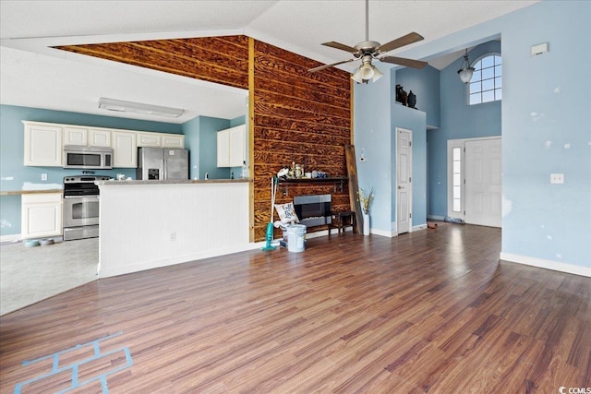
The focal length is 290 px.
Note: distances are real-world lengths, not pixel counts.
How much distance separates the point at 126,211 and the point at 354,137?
178 inches

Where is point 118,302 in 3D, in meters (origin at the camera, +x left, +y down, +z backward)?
(1.63, 0.97, -2.65)

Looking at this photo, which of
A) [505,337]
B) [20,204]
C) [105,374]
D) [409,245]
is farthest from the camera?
[20,204]

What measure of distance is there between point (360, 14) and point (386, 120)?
205 cm

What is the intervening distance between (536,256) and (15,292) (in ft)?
19.6

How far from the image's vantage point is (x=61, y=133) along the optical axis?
597 cm

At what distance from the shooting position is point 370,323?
2.21m

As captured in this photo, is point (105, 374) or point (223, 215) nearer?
point (105, 374)

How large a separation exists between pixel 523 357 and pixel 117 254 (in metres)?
3.87

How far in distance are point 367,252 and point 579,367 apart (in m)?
2.74

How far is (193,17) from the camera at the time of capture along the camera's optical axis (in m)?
3.50

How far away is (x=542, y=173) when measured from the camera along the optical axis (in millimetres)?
3596

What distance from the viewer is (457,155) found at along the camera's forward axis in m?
7.37

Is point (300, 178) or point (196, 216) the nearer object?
point (196, 216)

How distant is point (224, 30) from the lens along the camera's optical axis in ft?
13.8

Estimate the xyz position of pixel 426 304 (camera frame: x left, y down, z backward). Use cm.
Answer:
(-115, 95, -252)

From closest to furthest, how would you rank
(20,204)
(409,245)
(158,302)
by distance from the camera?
(158,302) → (409,245) → (20,204)

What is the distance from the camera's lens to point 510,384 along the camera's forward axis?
155 centimetres

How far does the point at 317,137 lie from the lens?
5.52m

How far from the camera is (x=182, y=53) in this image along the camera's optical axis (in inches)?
152

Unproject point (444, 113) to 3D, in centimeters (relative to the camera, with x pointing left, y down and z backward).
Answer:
(-394, -222, -759)

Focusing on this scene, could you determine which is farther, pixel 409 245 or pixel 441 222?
pixel 441 222

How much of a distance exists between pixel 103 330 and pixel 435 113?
8120 millimetres
